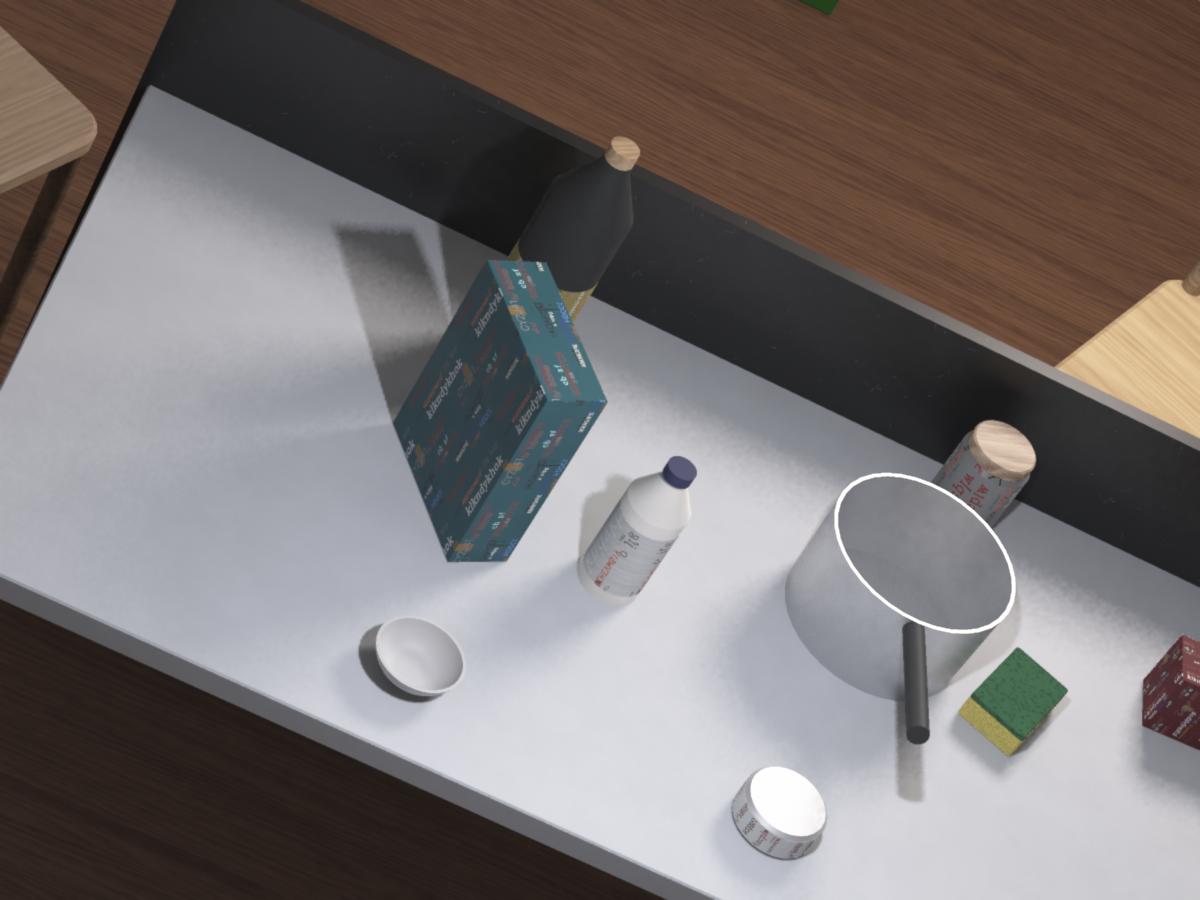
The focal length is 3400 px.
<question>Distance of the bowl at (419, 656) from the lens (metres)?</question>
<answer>The bowl at (419, 656) sits about 3.11 meters away.</answer>
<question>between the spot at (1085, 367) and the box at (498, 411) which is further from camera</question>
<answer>My answer is the spot at (1085, 367).</answer>
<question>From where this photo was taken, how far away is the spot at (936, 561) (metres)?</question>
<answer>Looks like 3.45 meters.</answer>
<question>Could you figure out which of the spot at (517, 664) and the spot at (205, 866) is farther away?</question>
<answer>Probably the spot at (205, 866).</answer>
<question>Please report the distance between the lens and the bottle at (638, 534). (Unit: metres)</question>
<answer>Roughly 3.20 meters from the viewpoint.</answer>
